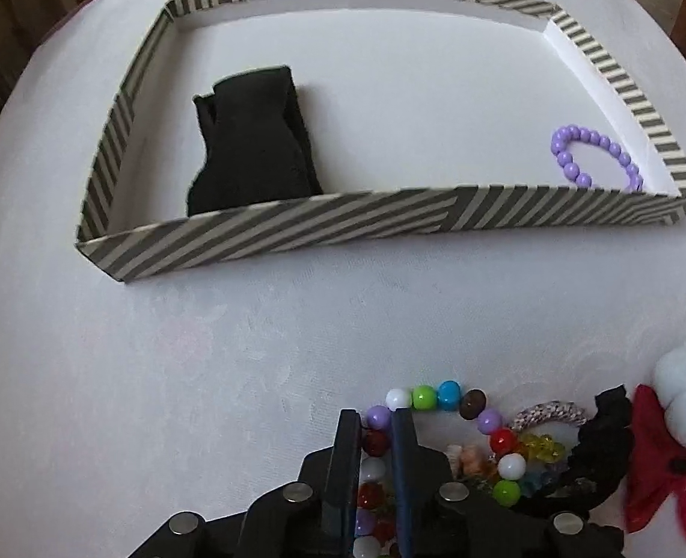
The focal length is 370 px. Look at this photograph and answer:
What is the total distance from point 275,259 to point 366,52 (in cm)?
16.3

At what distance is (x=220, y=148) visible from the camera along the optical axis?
0.438 ft

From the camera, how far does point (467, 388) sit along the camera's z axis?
0.133 metres

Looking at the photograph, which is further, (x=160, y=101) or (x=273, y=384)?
(x=160, y=101)

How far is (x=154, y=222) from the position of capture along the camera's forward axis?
157 millimetres

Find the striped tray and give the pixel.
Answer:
(377, 223)

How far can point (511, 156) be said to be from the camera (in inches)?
7.11

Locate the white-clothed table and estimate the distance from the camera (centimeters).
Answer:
(196, 373), 13.3 centimeters

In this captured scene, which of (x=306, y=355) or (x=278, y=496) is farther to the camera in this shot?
(x=306, y=355)

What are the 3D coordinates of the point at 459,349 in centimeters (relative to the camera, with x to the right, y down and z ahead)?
(4.6, 2.7, 13.9)

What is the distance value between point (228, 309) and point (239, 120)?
0.252ft

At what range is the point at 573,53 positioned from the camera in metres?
0.230

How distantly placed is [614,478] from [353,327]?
11.2 centimetres

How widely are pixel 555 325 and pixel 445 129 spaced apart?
4.61 inches

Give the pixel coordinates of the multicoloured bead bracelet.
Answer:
(437,403)

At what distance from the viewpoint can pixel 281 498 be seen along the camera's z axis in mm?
70

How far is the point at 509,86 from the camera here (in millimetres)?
209

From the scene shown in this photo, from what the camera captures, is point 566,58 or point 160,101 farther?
point 566,58

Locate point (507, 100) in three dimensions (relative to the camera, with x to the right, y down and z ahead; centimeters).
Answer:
(10.1, -11.9, 20.2)

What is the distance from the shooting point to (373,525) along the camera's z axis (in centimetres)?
9.7
